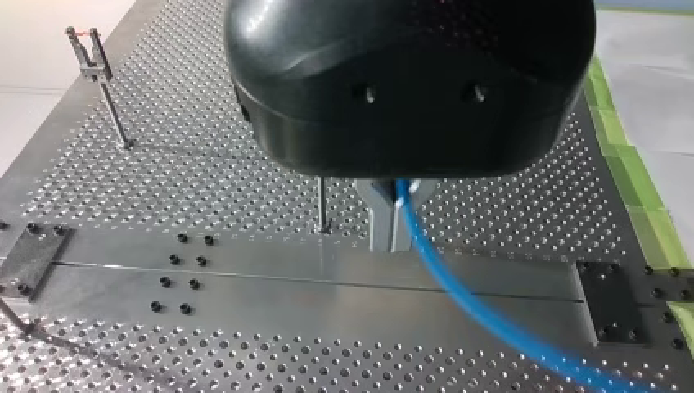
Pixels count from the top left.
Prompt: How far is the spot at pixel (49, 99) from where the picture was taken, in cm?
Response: approx. 77.0 centimetres

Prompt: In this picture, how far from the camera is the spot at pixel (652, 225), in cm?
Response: approx. 61.3 centimetres

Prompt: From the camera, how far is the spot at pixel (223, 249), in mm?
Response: approx. 566 millimetres

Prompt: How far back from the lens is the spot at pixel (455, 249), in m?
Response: approx. 0.575 metres

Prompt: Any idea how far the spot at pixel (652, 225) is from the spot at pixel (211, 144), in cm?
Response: approx. 57.6 centimetres

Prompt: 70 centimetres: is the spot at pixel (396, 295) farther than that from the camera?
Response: no

